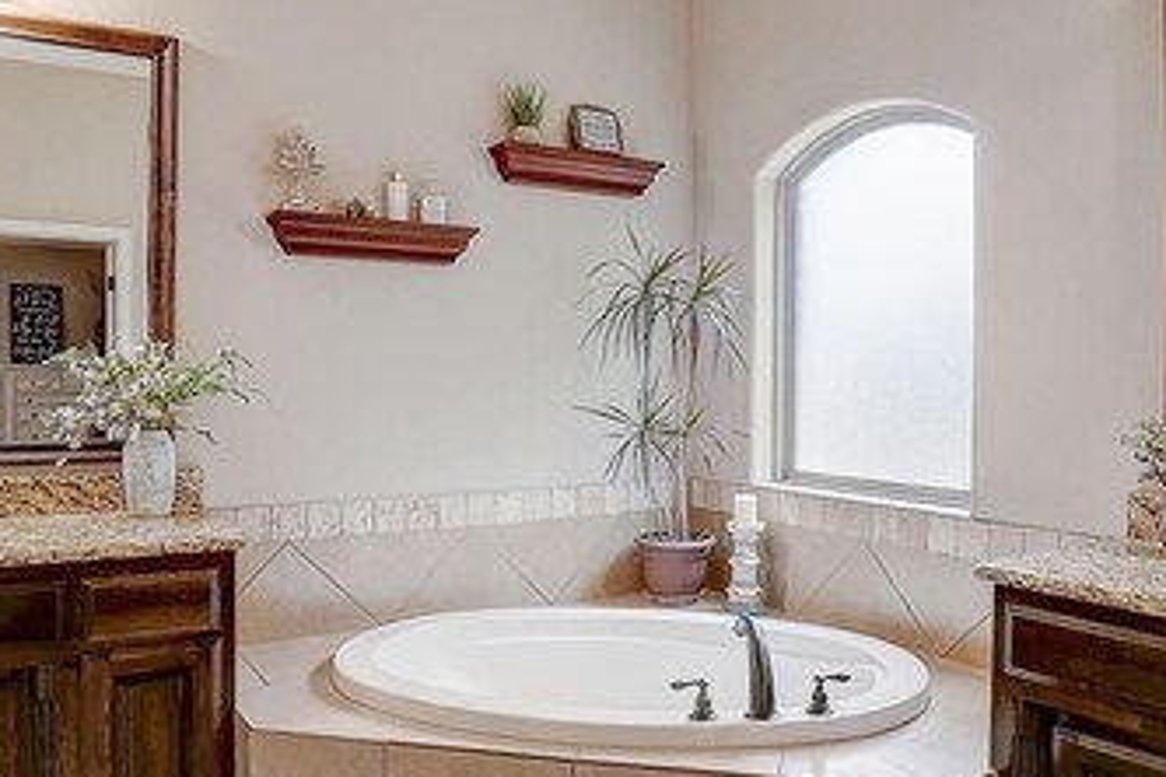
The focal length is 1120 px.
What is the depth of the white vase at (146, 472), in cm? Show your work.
Edges: (149, 428), (149, 517)
True size ≈ 22.1 cm
Size in the image = 517 − 428 = 89 px
Distance = focal length × true size / size in the image = 1120 × 22.1 / 89 = 278.1 cm
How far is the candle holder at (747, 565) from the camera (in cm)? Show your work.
Edges: (745, 519), (745, 612)
True size ≈ 28.5 cm
Size in the image = 612 − 519 = 93 px
Distance = focal length × true size / size in the image = 1120 × 28.5 / 93 = 343.2 cm
